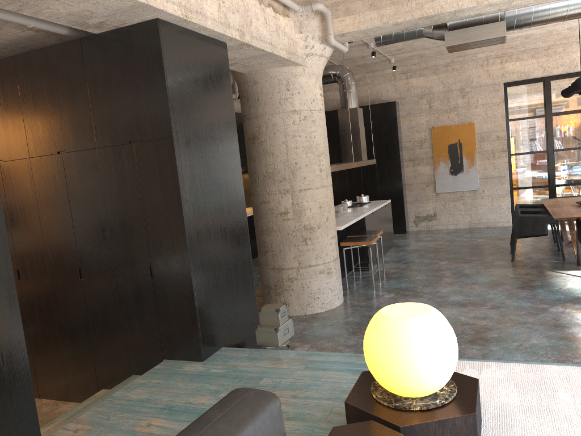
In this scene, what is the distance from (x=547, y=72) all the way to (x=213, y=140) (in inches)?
353

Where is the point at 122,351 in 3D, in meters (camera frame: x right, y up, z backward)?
(-1.39, -1.10, -4.16)

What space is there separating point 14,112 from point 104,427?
2.76 metres

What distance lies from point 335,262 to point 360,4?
3.10 m

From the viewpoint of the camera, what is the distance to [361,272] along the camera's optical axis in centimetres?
822

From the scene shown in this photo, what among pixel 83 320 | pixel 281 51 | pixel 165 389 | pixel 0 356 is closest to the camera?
pixel 0 356

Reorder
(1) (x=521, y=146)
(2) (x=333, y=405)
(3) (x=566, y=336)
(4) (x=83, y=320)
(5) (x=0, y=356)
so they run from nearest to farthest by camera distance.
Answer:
1. (5) (x=0, y=356)
2. (2) (x=333, y=405)
3. (4) (x=83, y=320)
4. (3) (x=566, y=336)
5. (1) (x=521, y=146)

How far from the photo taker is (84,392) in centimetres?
440

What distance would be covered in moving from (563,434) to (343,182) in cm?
977

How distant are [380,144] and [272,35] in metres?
6.81

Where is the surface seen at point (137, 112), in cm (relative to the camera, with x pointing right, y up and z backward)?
(-115, 79, -378)

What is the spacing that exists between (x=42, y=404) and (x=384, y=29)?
17.3 feet

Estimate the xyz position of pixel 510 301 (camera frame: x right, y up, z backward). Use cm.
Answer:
(259, -99, -593)

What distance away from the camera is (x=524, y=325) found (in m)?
5.13

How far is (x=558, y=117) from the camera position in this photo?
35.1ft

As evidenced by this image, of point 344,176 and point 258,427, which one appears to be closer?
point 258,427

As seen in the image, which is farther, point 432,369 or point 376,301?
point 376,301

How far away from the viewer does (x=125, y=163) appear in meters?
3.88

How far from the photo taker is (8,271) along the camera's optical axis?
7.70ft

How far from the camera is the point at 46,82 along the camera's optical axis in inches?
160

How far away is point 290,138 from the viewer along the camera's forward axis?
606cm

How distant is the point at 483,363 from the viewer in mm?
3291

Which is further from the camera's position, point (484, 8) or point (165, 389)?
point (484, 8)
